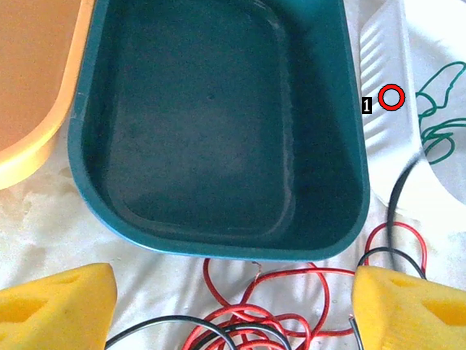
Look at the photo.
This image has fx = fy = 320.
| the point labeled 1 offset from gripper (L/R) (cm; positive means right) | 13 |
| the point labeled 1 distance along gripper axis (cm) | 19 |
